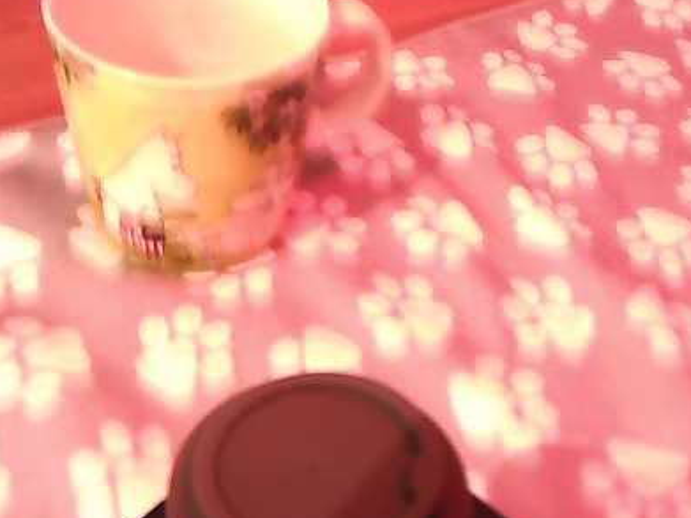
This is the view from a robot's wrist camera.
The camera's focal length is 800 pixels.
Which has the lower depth value, the coffee cup at pixel (186, 96) or the coffee capsule at pixel (317, 510)? Answer in JSON.
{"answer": "coffee capsule"}

Which has the lower depth value, the point at (642, 112) or the point at (465, 188)? Answer in JSON.
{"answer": "point at (465, 188)"}

How much distance separates the camera from the point at (283, 350) (millimeters)? Answer in JSON.
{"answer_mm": 245}

If I'm looking through this camera, how far away is the point at (416, 329) (millimeters)? Answer in JSON.
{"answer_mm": 258}

